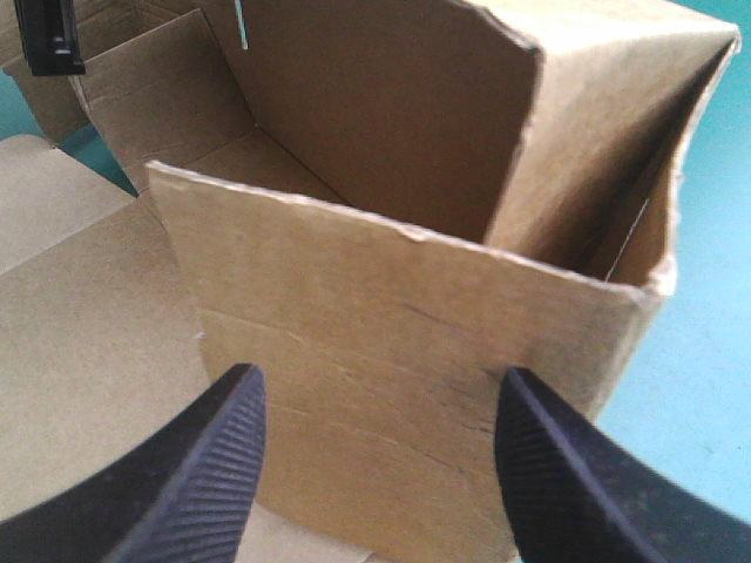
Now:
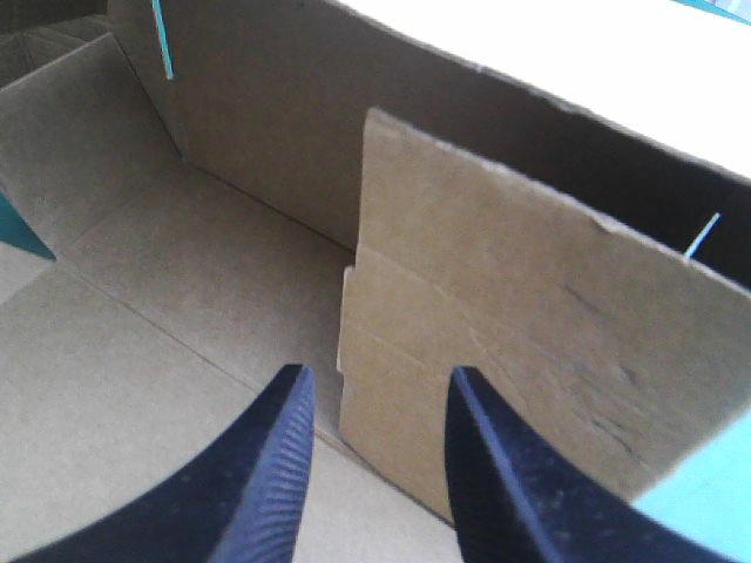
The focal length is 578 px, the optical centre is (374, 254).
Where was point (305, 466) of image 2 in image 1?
on the gripper
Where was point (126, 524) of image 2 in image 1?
on the gripper
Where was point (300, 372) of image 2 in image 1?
on the gripper
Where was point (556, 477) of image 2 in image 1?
on the gripper
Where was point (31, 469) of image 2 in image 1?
hidden
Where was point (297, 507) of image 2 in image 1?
on the gripper
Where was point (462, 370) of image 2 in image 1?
on the gripper
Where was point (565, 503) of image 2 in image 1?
on the gripper
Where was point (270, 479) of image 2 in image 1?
on the gripper
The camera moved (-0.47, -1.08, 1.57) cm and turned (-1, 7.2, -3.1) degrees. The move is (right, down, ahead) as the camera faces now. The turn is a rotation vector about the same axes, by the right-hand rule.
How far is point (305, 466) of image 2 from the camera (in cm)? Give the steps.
Match in image 1: it moves with the camera, so can't triangulate
Estimated depth ≈ 11.0 cm
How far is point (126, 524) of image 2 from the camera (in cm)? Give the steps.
Match in image 1: it moves with the camera, so can't triangulate
Estimated depth ≈ 6.6 cm
